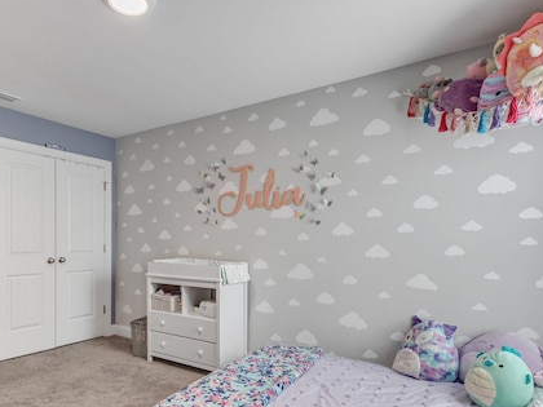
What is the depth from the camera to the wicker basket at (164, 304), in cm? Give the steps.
Edges: (150, 302), (181, 302)
True size across the line of sight ~ 27.1 cm
Size in the image = 181 - 150 = 31 px
Focal length ~ 360 px
Distance from the camera = focal length * true size / size in the image = 360 * 27.1 / 31 = 314.7 cm
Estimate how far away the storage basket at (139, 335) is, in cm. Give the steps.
Edges: (137, 318), (139, 357)
True size across the line of sight ~ 37.7 cm
Size in the image = sqrt((139 - 137)**2 + (357 - 318)**2) = 39 px
Distance from the camera = focal length * true size / size in the image = 360 * 37.7 / 39 = 348.0 cm
